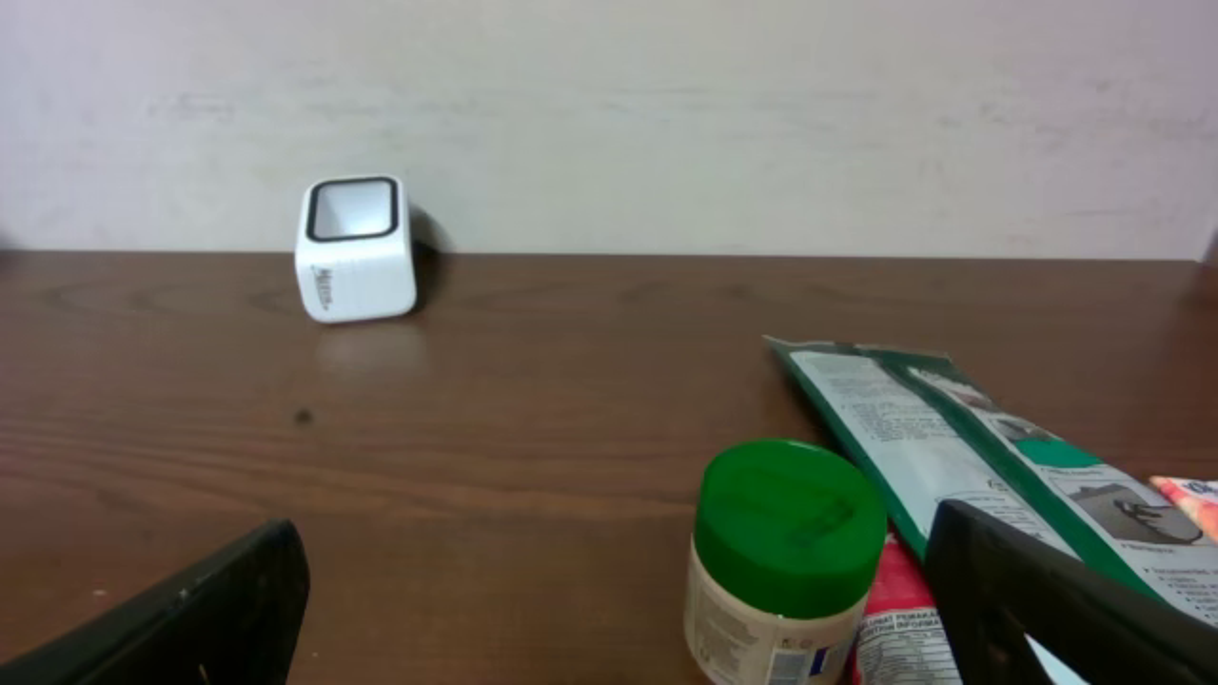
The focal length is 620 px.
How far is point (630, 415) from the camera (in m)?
0.395
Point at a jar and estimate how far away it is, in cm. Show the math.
Position in the image: (788, 526)
Edge pixels: (692, 555), (872, 577)
Size in the image = √((872 − 692)² + (577 − 555)²) = 181 px
Actual size ≈ 5.9 cm
Distance = focal length × actual size ÷ size in the image = 620 × 5.9 ÷ 181 = 20.2 cm
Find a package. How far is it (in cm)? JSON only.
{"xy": [933, 440], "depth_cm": 30.3}
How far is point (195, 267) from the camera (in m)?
0.605
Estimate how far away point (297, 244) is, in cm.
48.0
